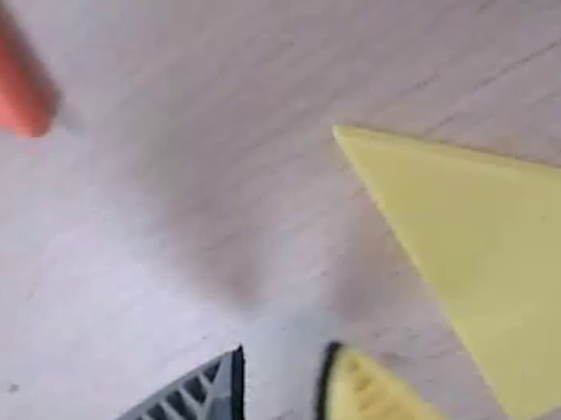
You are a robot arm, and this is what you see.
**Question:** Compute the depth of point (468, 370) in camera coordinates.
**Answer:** 0.137 meters

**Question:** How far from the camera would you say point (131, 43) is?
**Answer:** 0.113 meters

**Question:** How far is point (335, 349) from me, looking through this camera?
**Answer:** 0.131 meters

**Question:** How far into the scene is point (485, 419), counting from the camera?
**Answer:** 0.142 meters

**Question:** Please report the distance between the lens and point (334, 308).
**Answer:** 0.131 meters

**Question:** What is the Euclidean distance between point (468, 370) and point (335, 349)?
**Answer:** 0.028 meters

